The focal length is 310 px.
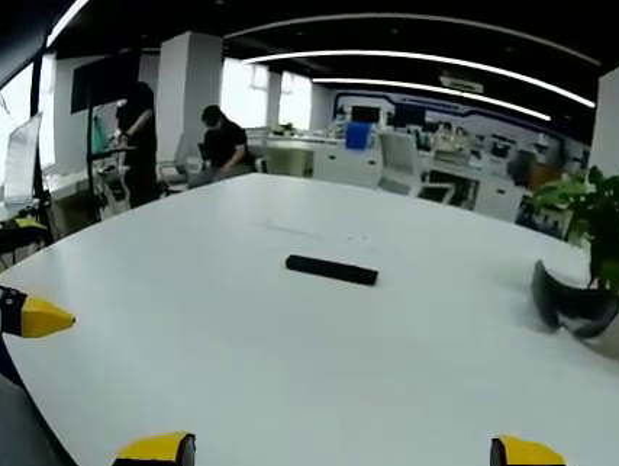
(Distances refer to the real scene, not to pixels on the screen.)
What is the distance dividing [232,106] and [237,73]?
1.973ft

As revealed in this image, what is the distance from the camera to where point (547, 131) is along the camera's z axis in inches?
153.50

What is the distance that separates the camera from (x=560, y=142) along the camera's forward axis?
3661 millimetres

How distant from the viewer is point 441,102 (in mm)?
4961

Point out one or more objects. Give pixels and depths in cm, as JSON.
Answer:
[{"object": "remote control", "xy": [331, 270], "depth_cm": 47.9}]

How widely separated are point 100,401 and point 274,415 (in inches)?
7.18

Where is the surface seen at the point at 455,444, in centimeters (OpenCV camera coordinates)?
(12.5, 17.7, 19.2)

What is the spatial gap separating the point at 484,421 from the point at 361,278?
11.12 inches

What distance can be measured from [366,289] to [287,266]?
5.32 inches

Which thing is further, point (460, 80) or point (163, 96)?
point (460, 80)

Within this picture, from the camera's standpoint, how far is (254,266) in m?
0.50

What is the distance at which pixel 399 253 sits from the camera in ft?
1.90

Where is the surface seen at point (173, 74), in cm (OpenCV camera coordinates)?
(-175.7, -210.9, 329.2)

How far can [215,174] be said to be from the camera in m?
2.58

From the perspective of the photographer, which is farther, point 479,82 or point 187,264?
point 479,82

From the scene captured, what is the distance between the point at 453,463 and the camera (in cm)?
17.5

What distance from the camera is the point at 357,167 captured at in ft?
8.87
